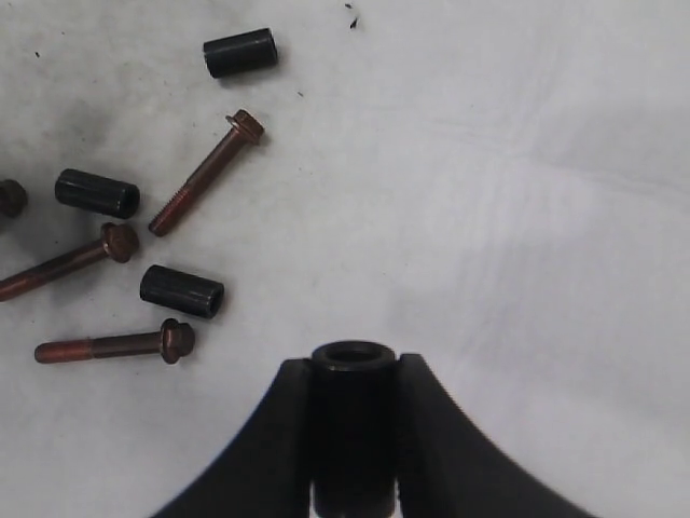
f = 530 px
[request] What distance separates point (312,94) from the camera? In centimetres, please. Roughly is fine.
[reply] 26 cm.
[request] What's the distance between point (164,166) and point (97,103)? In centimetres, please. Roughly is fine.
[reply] 5 cm.
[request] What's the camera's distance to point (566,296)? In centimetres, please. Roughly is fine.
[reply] 25 cm.
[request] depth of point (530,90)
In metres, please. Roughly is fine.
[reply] 0.25 m.
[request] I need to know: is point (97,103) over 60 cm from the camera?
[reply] No.
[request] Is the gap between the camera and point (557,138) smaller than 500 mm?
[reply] Yes.
